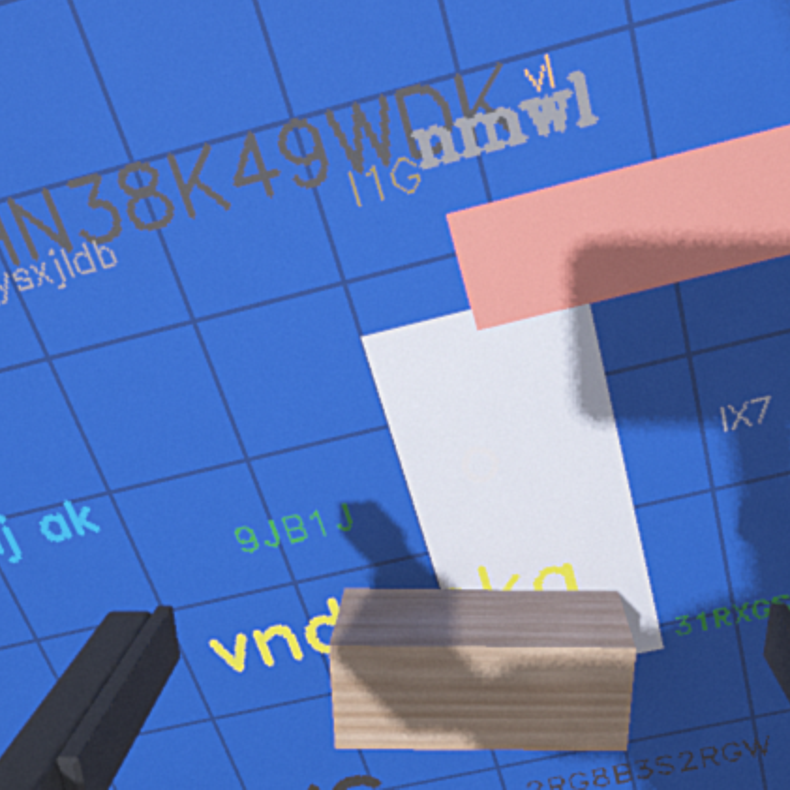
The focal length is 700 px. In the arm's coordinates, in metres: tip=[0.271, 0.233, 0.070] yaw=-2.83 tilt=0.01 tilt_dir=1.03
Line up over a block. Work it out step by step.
Block: at (481, 670)
Spot straight below the gripper: (471, 431)
Gap right in the image ≈ 0.002 m
Gap up in the image ≈ -0.052 m
Image right, in the arm's axes = (cos(yaw), sin(yaw)) = (cos(-2.83), sin(-2.83)) = (-0.952, -0.307)
Image up, in the arm's axes = (-sin(yaw), cos(yaw)) = (0.307, -0.952)
Move = gap right × image right + gap up × image up = 0.002 × (-0.952, -0.307) + (-0.052) × (0.307, -0.952) = (-0.018, 0.049) m
Goal = tip + move = (0.271, 0.233) + (-0.018, 0.049) = (0.253, 0.282) m
Distance to move = √((-0.018)² + 0.049²) = 0.052 m
Lined up to begin with (within 0.02 m)? 0.052 ≥ 0.02, so no
